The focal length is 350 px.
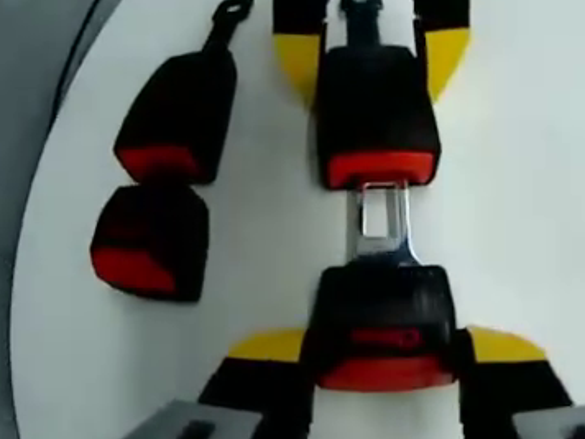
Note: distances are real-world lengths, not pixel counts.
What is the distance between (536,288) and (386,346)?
0.264ft

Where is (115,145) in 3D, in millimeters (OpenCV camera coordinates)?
(-84, -31, 145)

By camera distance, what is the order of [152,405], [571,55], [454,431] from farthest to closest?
[571,55]
[152,405]
[454,431]

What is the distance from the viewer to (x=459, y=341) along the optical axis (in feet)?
0.331

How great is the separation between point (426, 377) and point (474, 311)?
1.75 inches

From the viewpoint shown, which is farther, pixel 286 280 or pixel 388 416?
pixel 286 280

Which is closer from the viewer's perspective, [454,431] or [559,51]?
[454,431]

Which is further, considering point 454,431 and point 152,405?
point 152,405

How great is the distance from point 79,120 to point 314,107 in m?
0.174

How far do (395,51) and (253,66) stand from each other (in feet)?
0.298

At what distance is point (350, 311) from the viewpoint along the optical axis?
0.115 m

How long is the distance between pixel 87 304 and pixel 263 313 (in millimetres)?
102

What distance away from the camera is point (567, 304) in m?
0.120

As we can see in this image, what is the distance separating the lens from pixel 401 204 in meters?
0.138

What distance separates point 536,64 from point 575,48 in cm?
5.3

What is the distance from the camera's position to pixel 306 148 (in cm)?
17.1

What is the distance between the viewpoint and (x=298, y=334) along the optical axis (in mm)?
105

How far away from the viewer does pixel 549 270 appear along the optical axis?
127 mm

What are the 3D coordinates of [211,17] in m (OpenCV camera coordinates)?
(-0.069, -0.148, 0.228)

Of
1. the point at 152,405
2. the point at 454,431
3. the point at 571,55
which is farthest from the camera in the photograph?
the point at 571,55

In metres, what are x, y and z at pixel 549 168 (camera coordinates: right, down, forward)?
(0.132, -0.024, 0.143)

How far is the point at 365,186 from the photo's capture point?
143 mm

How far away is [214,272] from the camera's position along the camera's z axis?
0.514 ft
